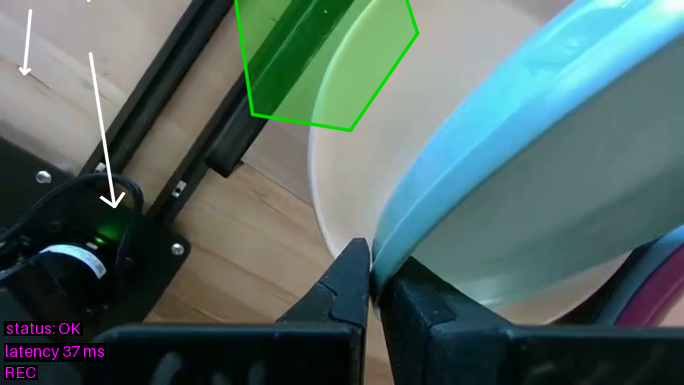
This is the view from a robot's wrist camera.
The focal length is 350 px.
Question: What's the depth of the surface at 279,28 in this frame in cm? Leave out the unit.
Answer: 27.9

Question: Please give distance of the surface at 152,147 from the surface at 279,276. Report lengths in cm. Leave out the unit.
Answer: 16.0

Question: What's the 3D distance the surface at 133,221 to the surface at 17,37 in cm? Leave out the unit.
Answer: 15.4

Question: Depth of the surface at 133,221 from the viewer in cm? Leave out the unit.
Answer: 27.4

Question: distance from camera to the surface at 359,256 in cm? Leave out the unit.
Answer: 9.0

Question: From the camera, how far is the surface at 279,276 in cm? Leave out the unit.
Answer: 33.5

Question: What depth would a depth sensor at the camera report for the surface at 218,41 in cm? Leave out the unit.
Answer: 27.7

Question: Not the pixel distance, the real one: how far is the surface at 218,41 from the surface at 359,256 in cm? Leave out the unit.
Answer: 25.6

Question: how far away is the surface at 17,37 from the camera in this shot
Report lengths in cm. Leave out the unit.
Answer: 25.0

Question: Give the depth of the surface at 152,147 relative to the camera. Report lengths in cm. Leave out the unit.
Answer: 28.4

